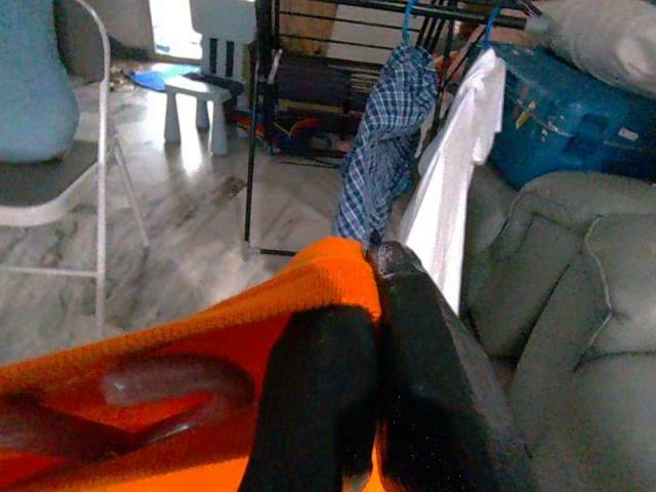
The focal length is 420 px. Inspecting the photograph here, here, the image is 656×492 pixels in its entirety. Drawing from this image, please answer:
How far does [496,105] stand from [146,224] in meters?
1.15

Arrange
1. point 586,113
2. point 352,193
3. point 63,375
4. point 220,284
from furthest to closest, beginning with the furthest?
1. point 220,284
2. point 586,113
3. point 352,193
4. point 63,375

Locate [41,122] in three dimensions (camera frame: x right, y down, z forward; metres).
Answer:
(-0.619, -0.255, 0.897)

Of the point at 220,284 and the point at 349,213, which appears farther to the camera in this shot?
the point at 220,284

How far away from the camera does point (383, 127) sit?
691 millimetres

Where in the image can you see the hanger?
(407, 14)

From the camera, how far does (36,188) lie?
861 millimetres

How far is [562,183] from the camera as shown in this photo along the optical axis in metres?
0.89

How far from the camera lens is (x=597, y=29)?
3.334 feet

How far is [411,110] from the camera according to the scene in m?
0.70

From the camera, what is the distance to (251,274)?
4.191ft

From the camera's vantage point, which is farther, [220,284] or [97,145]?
[220,284]

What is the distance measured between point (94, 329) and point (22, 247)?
1.412 feet

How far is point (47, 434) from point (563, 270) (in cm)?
94.9

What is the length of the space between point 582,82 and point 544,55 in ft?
0.84

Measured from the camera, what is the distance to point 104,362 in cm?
7.9

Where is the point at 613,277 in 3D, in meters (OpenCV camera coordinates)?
(0.477, 0.062, 0.691)

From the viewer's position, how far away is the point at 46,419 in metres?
0.09
